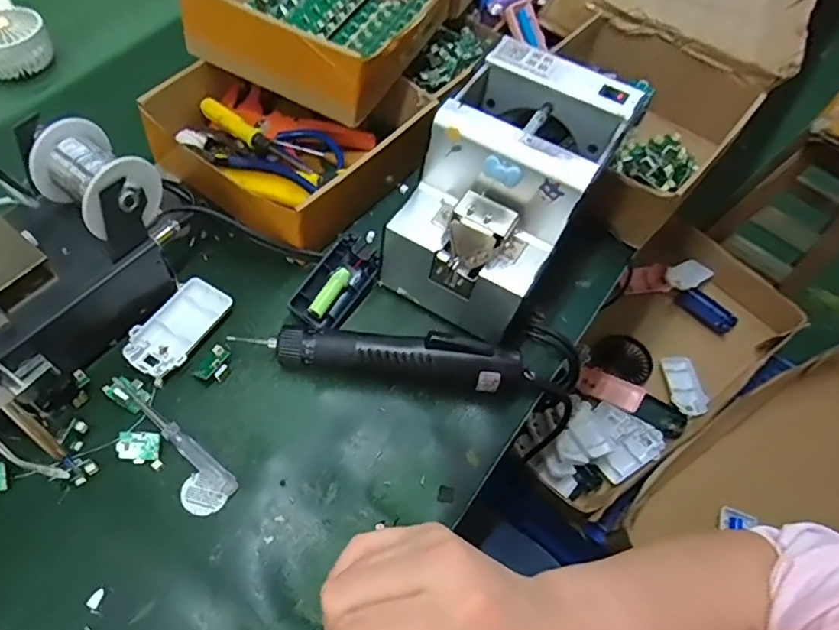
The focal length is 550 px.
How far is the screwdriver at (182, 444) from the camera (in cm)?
42.5
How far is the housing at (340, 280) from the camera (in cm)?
48.5
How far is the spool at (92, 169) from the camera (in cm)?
41.0
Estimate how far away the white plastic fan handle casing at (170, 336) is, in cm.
46.7
